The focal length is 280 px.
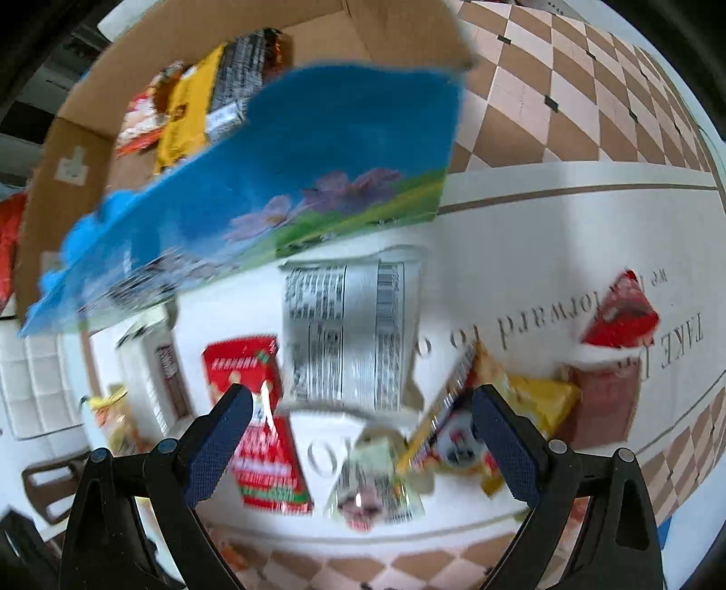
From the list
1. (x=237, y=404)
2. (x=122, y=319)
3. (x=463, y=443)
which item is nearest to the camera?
(x=237, y=404)

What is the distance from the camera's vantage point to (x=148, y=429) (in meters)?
0.174

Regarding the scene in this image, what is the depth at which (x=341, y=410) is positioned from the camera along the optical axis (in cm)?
18.4

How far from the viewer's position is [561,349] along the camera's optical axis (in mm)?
162

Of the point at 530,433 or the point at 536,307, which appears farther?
the point at 536,307

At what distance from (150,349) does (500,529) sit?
0.335 metres

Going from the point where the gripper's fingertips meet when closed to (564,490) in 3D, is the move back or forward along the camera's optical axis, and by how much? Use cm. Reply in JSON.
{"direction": "back", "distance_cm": 8.5}

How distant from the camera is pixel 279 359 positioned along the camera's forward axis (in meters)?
0.189

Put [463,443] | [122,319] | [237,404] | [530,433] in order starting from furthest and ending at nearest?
[122,319] > [463,443] > [237,404] > [530,433]

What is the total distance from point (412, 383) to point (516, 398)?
0.069 metres

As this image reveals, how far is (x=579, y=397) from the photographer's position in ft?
0.485

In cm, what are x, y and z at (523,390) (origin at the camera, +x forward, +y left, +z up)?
(15.2, -10.2, -5.3)

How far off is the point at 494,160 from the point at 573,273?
0.327ft

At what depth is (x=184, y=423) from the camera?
190 millimetres

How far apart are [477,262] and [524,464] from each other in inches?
5.32

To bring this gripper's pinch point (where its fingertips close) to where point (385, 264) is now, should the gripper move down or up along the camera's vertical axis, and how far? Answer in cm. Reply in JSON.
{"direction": "up", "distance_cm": 6.2}

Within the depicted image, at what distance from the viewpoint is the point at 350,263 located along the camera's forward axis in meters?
0.176

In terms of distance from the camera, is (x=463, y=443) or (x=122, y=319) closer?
(x=463, y=443)

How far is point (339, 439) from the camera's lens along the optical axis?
0.185 meters

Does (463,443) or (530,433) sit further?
(463,443)

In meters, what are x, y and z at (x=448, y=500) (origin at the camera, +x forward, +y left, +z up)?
(0.173, -0.067, -0.151)

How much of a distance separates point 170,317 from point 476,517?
310 mm

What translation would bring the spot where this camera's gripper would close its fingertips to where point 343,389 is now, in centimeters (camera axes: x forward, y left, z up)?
(5.5, 1.5, -1.9)

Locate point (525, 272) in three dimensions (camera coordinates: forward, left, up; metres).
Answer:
(0.166, -0.109, 0.024)

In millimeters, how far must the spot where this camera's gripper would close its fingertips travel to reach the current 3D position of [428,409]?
71

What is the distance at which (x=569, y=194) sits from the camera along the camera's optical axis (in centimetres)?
15.8

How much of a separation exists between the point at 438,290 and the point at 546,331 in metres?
0.084
